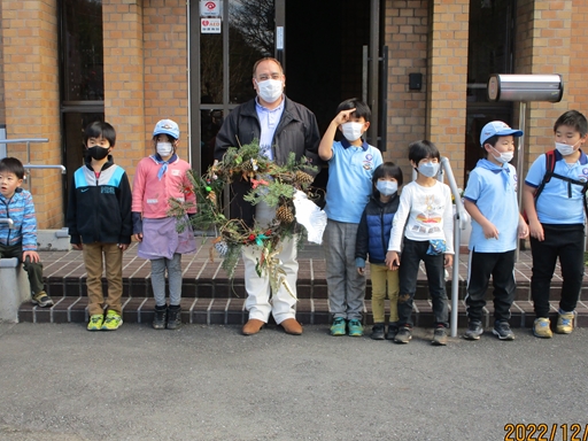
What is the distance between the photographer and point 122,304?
6664mm

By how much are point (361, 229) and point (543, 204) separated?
148cm

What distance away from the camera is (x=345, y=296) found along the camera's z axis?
6.15m

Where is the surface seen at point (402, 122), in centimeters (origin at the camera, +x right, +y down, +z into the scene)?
(122, -110, 872)

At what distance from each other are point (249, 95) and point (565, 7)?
11.6ft

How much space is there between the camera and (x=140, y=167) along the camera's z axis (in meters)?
6.13

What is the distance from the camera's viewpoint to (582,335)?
6.20 m

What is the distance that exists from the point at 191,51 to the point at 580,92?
14.7 feet

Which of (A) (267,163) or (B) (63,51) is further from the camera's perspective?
(B) (63,51)

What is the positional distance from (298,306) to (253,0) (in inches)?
154

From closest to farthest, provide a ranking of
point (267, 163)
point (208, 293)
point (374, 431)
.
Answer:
point (374, 431), point (267, 163), point (208, 293)

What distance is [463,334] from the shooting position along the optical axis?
617cm

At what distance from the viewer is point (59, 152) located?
9102 mm

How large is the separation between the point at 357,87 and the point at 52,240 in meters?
6.17

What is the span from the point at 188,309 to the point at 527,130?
426 cm

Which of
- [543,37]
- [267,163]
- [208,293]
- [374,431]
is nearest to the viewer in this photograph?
[374,431]

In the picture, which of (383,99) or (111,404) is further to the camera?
(383,99)

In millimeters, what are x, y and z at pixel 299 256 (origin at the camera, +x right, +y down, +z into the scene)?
(54, 379, 8104)

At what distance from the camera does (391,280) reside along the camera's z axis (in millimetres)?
5922

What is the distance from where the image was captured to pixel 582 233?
6.09 metres

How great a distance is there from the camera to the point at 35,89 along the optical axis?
8.43 meters

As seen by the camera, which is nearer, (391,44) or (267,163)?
(267,163)

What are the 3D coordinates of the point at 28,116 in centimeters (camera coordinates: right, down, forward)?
(-290, -113, 847)
